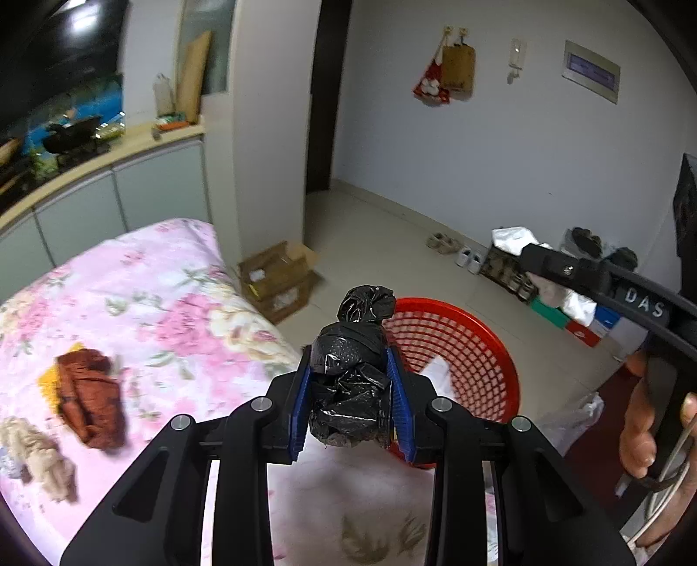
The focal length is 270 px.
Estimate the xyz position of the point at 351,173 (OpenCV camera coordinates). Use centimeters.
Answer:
(2.8, -101.7, 221.6)

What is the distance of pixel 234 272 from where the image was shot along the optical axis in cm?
108.3

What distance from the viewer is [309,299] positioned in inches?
47.82

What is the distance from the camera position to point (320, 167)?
2.168 metres

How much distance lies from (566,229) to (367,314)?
180.9 cm

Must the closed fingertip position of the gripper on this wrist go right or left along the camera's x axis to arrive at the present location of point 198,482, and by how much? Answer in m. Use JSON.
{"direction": "left", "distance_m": 0.040}

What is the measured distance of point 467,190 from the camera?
5.331 feet

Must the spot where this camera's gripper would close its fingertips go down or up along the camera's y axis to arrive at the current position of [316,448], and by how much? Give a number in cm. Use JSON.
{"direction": "down", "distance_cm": 7.9}

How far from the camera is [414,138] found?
1.679 metres

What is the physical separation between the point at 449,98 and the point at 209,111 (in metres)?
1.463

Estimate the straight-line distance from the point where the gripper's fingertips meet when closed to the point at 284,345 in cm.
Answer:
14.1

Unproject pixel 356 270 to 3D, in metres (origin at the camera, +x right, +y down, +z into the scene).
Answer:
(0.048, -0.105, 1.466)

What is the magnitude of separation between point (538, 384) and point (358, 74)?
2.390 m

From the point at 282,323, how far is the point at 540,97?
1.916 metres

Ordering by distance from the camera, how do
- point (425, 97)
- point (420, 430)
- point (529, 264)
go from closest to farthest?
point (420, 430)
point (529, 264)
point (425, 97)

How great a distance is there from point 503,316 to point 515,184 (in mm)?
843

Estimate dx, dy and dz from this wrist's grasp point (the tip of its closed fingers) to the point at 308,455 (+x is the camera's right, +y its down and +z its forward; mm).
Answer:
(-28, 82, 32)

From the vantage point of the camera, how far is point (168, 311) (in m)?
0.240

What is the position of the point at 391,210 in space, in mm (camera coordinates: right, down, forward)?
(356, -643, 2107)

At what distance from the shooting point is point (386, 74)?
149.7 cm

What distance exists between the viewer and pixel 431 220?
1923 mm

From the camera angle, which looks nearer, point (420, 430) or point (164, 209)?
point (420, 430)

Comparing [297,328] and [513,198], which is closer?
[297,328]

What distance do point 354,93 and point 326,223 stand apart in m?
1.141

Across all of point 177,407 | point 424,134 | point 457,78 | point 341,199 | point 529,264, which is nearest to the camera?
point 529,264

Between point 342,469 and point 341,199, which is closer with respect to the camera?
point 342,469

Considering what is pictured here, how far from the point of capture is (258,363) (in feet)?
0.703
